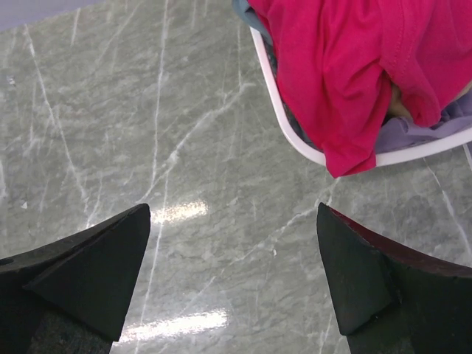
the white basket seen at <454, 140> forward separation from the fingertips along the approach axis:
123mm
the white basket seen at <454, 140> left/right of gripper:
right
